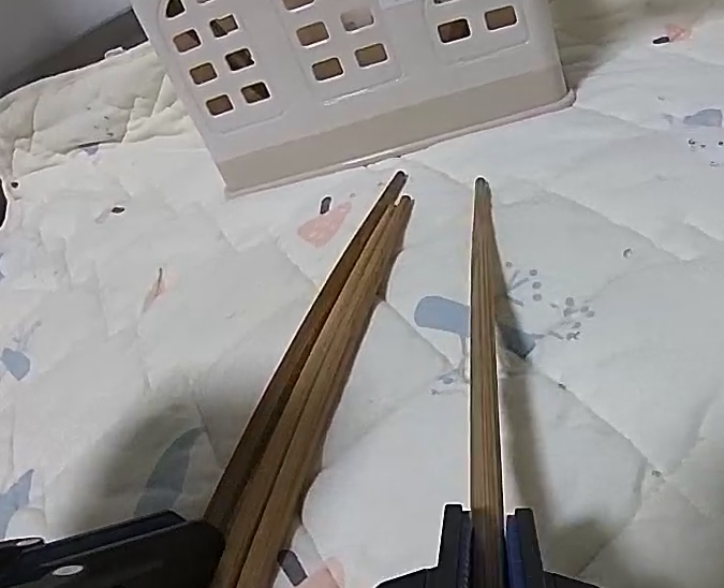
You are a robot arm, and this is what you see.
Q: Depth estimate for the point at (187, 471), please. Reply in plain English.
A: The z-distance from the camera to the point at (187, 471) is 20.6 cm.
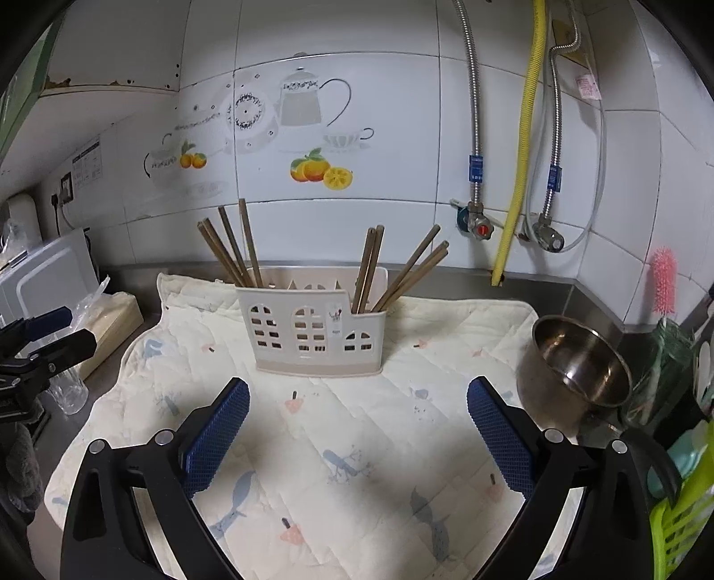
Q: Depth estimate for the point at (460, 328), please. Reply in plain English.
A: The z-distance from the camera to the point at (460, 328) is 45.0 cm.
